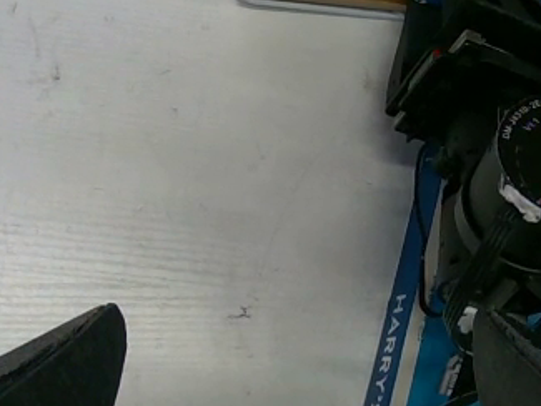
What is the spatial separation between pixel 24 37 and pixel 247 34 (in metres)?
0.128

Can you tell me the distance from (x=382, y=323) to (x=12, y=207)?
220 mm

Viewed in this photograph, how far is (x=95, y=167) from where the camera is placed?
374 millimetres

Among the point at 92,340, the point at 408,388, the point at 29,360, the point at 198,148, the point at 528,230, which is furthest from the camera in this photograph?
the point at 198,148

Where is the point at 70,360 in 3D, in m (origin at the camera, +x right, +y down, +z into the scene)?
(-0.036, 0.028, 0.119)

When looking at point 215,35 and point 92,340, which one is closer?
point 92,340

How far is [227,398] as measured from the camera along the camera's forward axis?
364mm

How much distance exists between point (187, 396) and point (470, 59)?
23.1cm

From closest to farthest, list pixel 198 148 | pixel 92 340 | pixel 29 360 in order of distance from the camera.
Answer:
pixel 29 360
pixel 92 340
pixel 198 148

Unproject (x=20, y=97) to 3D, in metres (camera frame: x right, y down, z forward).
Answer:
(-0.136, -0.057, 0.372)

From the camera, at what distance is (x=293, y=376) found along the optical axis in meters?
0.376

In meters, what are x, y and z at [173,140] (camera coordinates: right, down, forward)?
(-0.055, -0.036, 0.389)

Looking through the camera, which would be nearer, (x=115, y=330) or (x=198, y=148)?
(x=115, y=330)

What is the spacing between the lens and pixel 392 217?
16.28 inches

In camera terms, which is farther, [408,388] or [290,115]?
[290,115]

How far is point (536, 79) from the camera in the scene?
316 mm

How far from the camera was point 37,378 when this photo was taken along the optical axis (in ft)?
0.345

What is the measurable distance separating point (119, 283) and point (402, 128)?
181 millimetres

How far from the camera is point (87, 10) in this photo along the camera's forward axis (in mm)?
393

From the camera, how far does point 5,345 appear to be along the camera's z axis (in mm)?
342

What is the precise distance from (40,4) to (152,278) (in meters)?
0.168

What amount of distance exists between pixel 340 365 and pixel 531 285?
147 mm

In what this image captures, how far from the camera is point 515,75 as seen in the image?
0.315 metres
